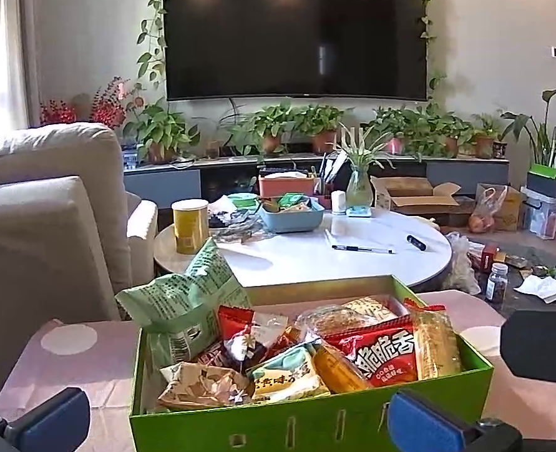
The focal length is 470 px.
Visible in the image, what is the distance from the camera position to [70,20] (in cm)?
230.4

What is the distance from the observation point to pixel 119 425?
363 mm

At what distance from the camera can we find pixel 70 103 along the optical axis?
2418mm

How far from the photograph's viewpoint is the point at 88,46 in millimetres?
2371

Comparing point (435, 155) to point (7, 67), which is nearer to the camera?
point (7, 67)

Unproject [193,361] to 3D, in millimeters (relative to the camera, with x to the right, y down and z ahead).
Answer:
(-75, 121, 402)

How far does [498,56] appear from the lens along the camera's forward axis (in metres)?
2.900

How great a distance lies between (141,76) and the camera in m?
2.481

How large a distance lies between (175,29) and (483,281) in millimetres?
2137

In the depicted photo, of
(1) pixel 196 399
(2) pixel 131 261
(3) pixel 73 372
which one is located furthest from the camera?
(2) pixel 131 261

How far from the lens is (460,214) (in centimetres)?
262.8

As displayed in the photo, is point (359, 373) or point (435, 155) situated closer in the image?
point (359, 373)

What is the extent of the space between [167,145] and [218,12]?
834mm

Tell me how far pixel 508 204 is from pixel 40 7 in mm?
3008

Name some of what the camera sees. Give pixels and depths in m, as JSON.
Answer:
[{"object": "pink-clothed table", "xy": [87, 372], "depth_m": 0.443}, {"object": "green box", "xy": [298, 443], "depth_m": 0.308}]

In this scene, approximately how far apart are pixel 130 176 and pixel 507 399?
2318mm

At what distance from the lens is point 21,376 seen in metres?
0.422

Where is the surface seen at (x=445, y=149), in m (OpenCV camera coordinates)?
(1.045, -0.493, 2.766)
